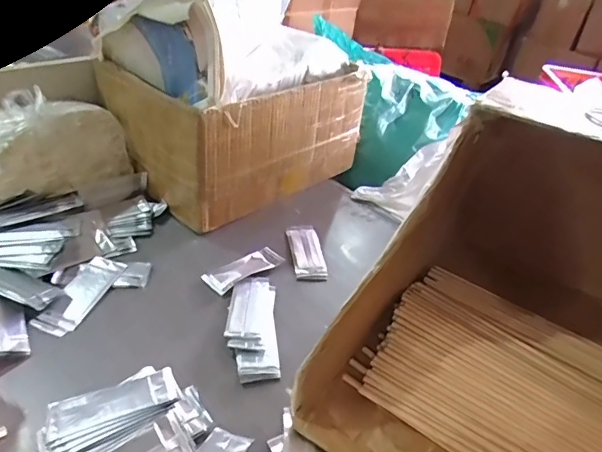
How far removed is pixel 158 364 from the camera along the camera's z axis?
1.736ft

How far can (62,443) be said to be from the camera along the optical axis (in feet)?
1.376

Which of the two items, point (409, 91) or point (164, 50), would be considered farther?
point (409, 91)

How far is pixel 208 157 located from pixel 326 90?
259 millimetres

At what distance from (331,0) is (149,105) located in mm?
1660

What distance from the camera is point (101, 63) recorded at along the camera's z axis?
0.733m

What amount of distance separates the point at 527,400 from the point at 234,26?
0.679 meters

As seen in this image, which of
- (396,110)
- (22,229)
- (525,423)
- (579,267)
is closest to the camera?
(525,423)

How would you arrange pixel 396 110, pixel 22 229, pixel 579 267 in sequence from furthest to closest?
pixel 396 110
pixel 579 267
pixel 22 229

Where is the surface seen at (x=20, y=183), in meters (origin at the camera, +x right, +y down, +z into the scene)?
(-0.427, -0.065, 0.678)

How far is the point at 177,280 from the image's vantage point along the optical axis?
648mm

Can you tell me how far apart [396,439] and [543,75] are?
1.644 metres

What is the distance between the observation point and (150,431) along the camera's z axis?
435mm

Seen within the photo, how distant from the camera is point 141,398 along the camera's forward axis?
463 millimetres

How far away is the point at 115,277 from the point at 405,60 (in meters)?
1.475

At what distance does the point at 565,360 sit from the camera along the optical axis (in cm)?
55.7

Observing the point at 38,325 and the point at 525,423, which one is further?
the point at 38,325

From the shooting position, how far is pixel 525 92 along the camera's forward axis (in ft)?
2.154

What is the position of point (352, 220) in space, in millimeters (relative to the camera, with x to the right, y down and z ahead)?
(97, -10, 838)

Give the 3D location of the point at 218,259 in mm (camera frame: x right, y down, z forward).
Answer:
(-128, 52, 695)

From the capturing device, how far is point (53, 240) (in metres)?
0.624

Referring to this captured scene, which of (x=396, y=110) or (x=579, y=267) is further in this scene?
(x=396, y=110)

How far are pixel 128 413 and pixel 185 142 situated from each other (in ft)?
1.201
